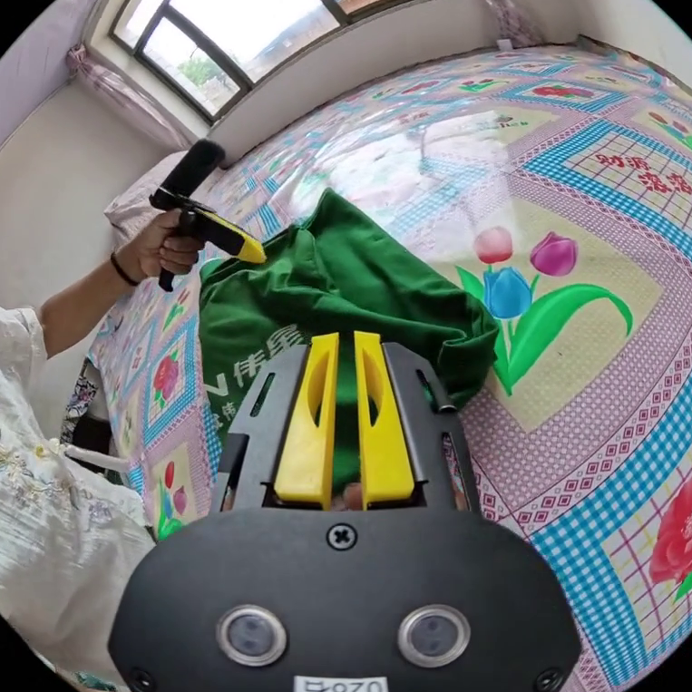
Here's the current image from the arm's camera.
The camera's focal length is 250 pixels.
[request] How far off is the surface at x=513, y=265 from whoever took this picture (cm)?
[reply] 19.2 cm, roughly.
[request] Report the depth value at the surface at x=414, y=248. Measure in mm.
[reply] 268 mm.
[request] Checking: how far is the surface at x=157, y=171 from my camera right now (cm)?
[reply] I'd estimate 144.5 cm.
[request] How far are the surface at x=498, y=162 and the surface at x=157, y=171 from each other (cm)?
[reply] ~242.6 cm
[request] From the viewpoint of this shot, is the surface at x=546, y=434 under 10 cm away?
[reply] No.
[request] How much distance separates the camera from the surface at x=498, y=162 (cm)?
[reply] 25.4 cm from the camera.
